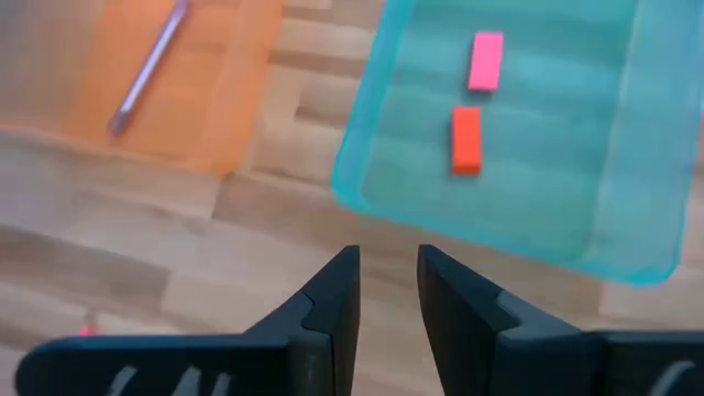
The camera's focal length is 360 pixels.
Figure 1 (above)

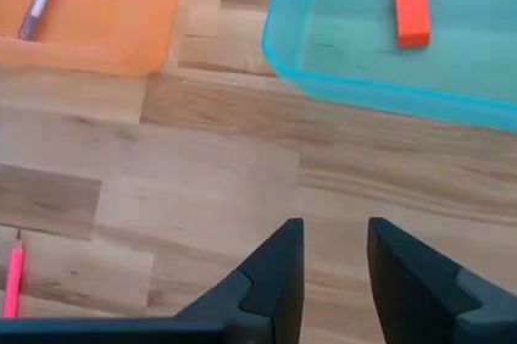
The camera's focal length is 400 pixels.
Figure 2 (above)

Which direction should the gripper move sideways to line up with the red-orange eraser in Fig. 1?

right

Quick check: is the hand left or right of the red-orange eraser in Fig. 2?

left

